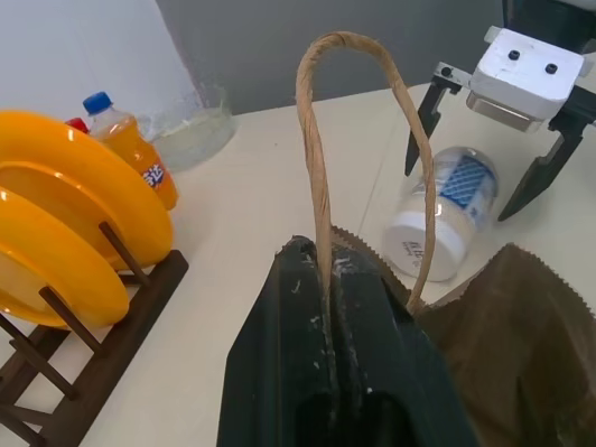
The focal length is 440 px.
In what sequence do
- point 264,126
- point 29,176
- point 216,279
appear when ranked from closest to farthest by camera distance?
point 29,176 → point 216,279 → point 264,126

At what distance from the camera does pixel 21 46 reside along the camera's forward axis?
50.5cm

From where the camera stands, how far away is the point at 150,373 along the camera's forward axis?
0.34m

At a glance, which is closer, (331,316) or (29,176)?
(331,316)

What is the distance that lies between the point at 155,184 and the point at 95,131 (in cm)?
8.5

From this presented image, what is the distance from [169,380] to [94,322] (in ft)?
0.24

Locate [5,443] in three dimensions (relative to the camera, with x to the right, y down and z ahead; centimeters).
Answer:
(-23.0, 17.3, 33.5)

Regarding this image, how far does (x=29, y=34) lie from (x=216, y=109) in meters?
0.26

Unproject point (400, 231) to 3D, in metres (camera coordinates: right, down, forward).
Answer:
(0.070, 0.005, 0.309)

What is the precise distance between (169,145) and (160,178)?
0.10 metres

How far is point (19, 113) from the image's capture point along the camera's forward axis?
30.1 cm

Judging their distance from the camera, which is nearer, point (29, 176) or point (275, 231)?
point (29, 176)

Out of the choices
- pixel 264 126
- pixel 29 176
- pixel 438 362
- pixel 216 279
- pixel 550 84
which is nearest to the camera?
pixel 438 362

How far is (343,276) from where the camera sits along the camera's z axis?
7.4 cm

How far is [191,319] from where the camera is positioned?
0.38 meters

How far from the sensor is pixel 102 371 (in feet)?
1.10

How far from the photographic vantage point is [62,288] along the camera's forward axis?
0.966 feet

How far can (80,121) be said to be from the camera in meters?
0.41

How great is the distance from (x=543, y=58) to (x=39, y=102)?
0.53m

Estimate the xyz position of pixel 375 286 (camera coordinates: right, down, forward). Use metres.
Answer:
(0.012, 0.010, 0.072)

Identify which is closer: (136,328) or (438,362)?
(438,362)

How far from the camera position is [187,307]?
390 millimetres

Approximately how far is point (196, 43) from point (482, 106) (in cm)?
59.1
